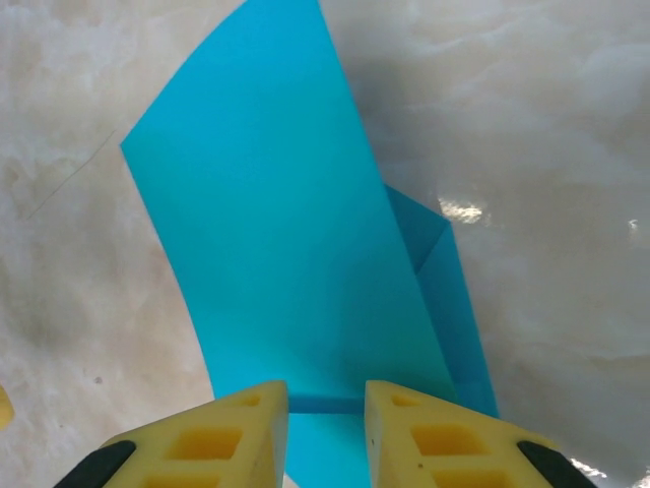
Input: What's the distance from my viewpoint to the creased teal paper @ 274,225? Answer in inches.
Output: 4.4 inches
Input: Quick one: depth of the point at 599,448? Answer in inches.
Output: 3.6 inches
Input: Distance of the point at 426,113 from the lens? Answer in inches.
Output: 4.0 inches
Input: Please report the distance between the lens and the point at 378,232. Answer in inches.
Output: 3.8 inches
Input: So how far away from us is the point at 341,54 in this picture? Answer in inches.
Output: 4.3 inches
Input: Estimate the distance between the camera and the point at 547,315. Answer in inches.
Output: 3.7 inches
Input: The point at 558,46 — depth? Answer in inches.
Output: 3.5 inches
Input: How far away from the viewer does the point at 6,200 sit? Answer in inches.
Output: 7.7 inches
